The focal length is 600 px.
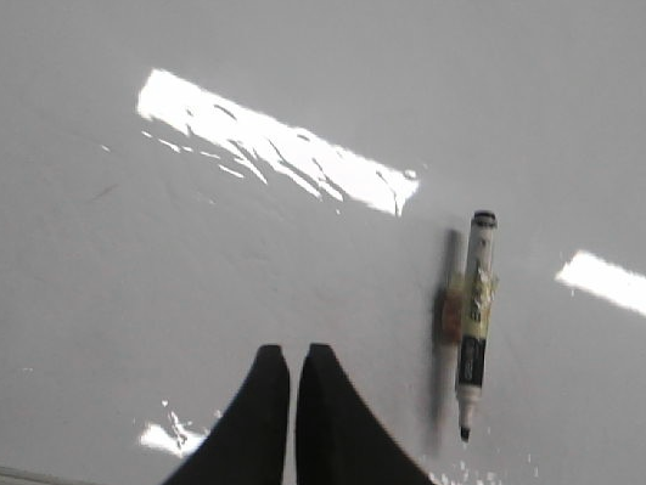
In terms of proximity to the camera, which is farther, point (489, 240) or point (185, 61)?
point (489, 240)

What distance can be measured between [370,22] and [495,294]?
19.2 cm

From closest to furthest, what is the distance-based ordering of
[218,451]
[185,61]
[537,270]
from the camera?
[218,451]
[185,61]
[537,270]

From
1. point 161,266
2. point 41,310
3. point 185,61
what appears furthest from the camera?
point 185,61

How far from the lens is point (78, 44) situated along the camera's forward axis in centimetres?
28.9

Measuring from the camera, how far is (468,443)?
1.189 feet

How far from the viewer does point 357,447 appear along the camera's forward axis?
0.080 m

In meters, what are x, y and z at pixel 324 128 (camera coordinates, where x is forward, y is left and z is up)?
(0.351, -0.001, 0.067)

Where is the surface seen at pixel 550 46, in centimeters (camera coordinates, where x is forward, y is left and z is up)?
(45.9, -17.2, 14.8)

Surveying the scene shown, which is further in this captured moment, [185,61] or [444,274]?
[444,274]

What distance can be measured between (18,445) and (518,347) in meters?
0.290

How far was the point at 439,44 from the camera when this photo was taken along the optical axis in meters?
0.406

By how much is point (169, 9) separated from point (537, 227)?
27.7cm

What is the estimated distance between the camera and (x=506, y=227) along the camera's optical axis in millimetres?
407

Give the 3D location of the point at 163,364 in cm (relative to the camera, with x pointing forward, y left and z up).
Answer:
(28.5, 7.6, -5.8)

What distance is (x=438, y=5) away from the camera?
1.349 feet

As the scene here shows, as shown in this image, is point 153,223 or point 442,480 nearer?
point 153,223

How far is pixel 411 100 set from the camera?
38.6 cm

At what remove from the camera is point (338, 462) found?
0.251 ft

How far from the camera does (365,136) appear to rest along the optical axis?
1.195 feet

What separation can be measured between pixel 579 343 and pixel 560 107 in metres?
0.172

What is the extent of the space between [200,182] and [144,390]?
106mm

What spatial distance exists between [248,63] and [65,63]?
0.098 m
